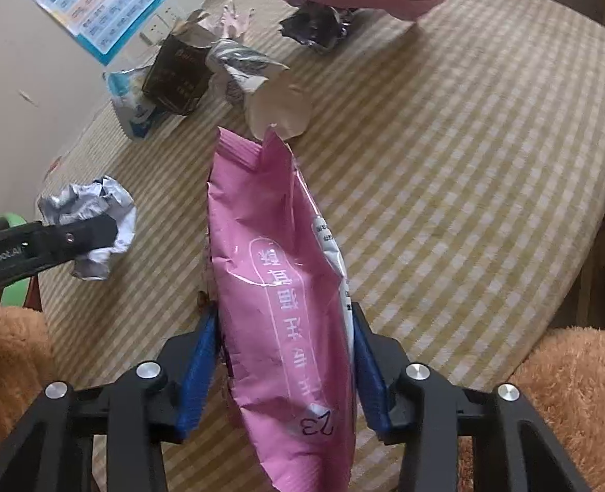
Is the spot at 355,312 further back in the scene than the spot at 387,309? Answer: no
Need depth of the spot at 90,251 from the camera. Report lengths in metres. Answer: 0.15 m
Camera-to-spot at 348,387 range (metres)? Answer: 0.09 m
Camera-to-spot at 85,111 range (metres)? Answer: 0.60 m
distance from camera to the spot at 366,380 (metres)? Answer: 0.08 m
